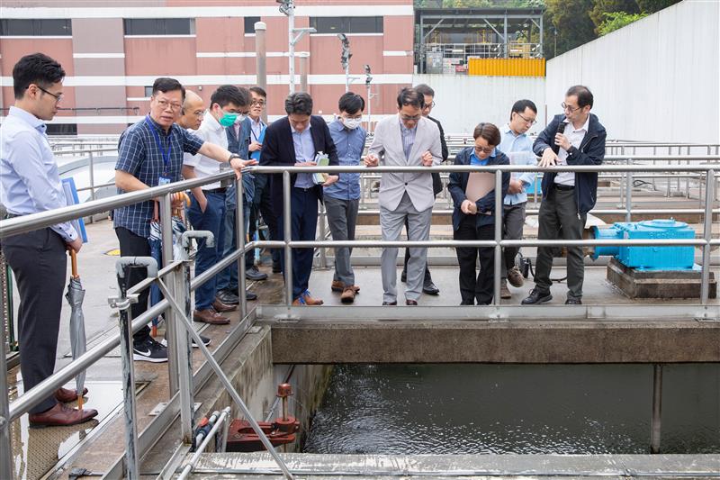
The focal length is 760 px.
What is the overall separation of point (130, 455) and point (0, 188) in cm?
147

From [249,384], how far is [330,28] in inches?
1706

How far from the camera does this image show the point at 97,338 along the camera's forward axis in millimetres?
5180

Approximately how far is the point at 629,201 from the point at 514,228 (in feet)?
7.51

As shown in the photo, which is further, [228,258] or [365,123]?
[365,123]

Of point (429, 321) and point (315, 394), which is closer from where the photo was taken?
point (429, 321)

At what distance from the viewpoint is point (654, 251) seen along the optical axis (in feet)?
20.7

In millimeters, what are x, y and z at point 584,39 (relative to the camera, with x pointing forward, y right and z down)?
(59031, 17358, -15514)

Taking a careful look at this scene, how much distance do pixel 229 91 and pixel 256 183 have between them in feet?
3.94

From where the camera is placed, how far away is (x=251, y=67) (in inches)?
1799

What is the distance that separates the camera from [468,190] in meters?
6.10

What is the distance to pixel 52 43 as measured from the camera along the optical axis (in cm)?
4638

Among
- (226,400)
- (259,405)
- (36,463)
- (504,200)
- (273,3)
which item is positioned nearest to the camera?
(36,463)

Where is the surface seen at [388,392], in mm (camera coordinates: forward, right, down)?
(8836, 328, 1760)

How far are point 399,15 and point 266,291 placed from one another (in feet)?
136

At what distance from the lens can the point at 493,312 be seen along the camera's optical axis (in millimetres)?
5812

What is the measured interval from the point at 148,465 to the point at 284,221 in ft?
8.61

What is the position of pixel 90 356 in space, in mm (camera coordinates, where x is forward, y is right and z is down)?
(2857, -1009, 434)

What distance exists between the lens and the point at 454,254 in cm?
900

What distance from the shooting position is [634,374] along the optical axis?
912 cm

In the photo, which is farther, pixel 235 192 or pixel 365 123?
pixel 365 123

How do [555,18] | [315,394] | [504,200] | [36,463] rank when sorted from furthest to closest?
[555,18]
[315,394]
[504,200]
[36,463]

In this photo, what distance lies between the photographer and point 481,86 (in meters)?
44.8
